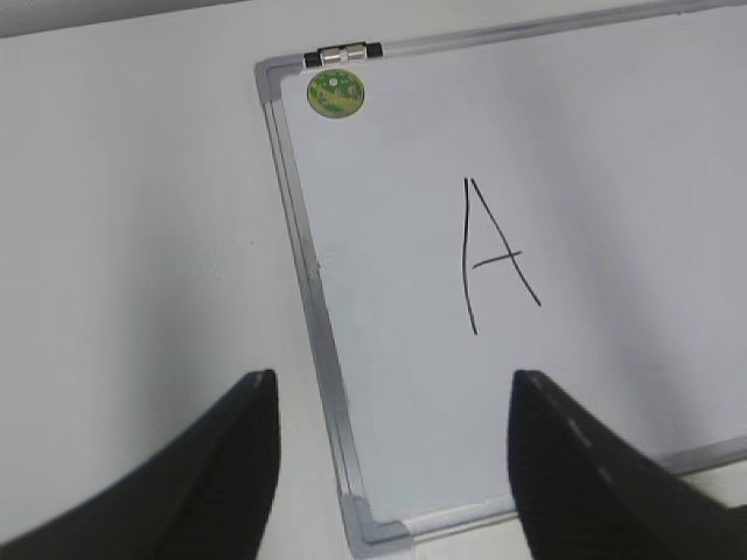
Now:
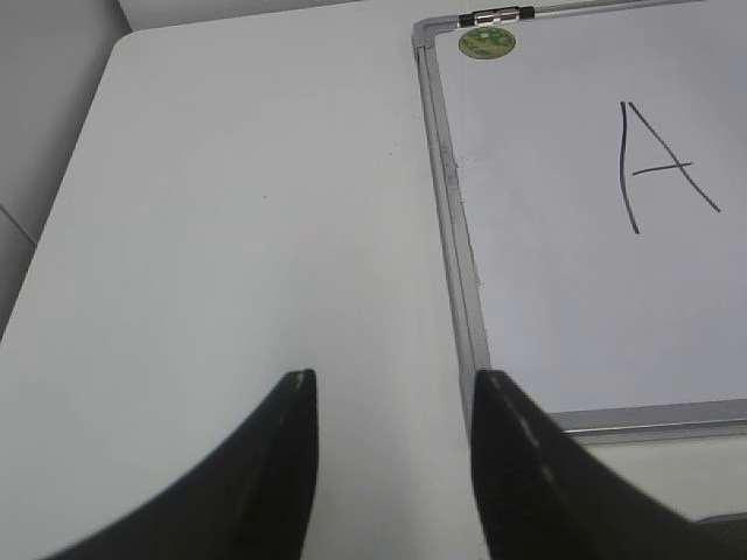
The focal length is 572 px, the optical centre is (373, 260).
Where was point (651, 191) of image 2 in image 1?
[488, 286]
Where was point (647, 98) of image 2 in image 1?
[486, 172]
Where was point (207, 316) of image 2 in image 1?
[96, 471]
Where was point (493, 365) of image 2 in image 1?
[365, 487]
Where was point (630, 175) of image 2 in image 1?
[471, 269]
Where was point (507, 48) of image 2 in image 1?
[356, 102]
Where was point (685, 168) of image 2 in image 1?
[516, 258]
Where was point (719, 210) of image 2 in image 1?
[540, 304]
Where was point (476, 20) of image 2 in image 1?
[323, 60]
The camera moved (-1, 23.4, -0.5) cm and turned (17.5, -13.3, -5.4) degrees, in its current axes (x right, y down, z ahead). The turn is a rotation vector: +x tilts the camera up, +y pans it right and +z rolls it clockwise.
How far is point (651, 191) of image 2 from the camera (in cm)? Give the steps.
In image 1: (488, 286)
Lens distortion: small
With the camera's turn undone = (488, 286) rotated by (-17.5, 13.3, 5.4) degrees = (638, 500)
Shift in y = 500 - 191 = 309 px
Pixels from centre = 500 - 260 = 240 px
Depth = (focal length × move down - pixels from centre × move ahead) / shift = (572 × 23.4 - 240 × (-0.5)) / 309 = (13384.8 - (-120)) / 309 = 13504.8 / 309 = 43.7 cm
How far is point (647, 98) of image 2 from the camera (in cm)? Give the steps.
In image 1: (486, 172)
Lens distortion: small
With the camera's turn undone = (486, 172) rotated by (-17.5, 13.3, 5.4) degrees = (635, 367)
Shift in y = 367 - 98 = 269 px
Pixels from centre = 367 - 260 = 107 px
Depth = (focal length × move down - pixels from centre × move ahead) / shift = (572 × 23.4 - 107 × (-0.5)) / 269 = (13384.8 - (-53.5)) / 269 = 13438.3 / 269 = 50.0 cm
